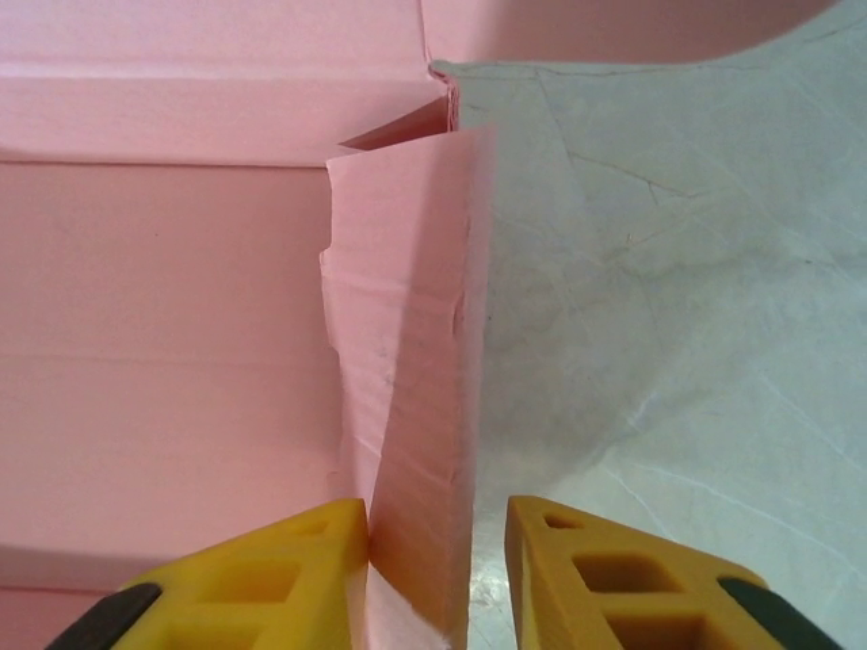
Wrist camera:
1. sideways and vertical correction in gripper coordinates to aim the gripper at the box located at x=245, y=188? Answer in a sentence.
The sideways and vertical offset from the gripper's axis to the box located at x=245, y=188 is 4.0cm left and 4.9cm up.
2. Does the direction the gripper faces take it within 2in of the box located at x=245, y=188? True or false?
False.
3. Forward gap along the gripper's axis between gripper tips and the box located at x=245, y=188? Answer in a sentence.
The along-axis distance from the fingertips to the box located at x=245, y=188 works out to 4.4cm.
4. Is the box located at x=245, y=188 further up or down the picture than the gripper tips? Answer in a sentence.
The box located at x=245, y=188 is further up in the picture.
